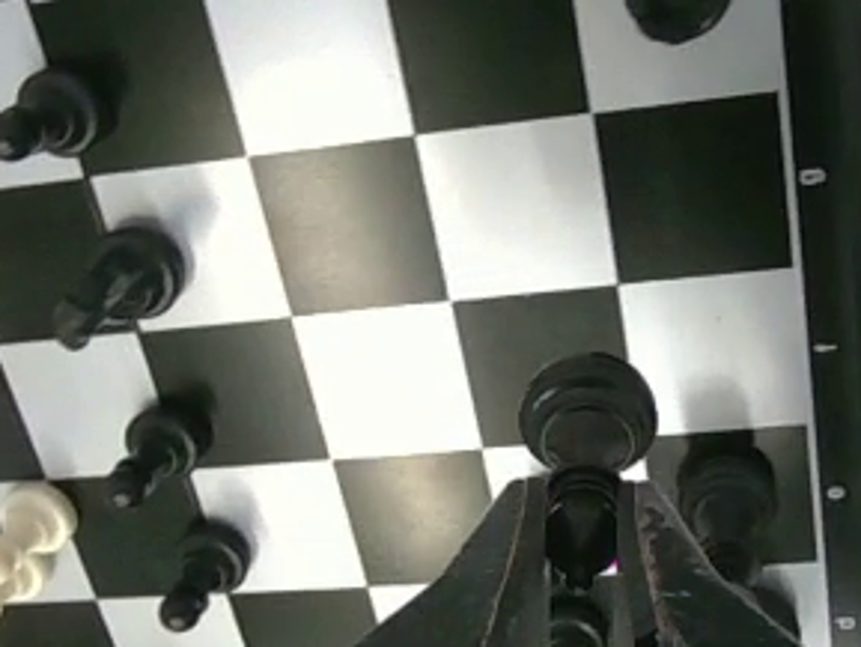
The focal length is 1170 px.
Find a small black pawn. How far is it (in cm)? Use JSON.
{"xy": [138, 275], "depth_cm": 20.9}
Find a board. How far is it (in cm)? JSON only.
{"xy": [430, 171], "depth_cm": 20.7}
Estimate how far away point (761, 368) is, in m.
0.216
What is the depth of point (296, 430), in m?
0.234
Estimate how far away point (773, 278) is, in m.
0.208
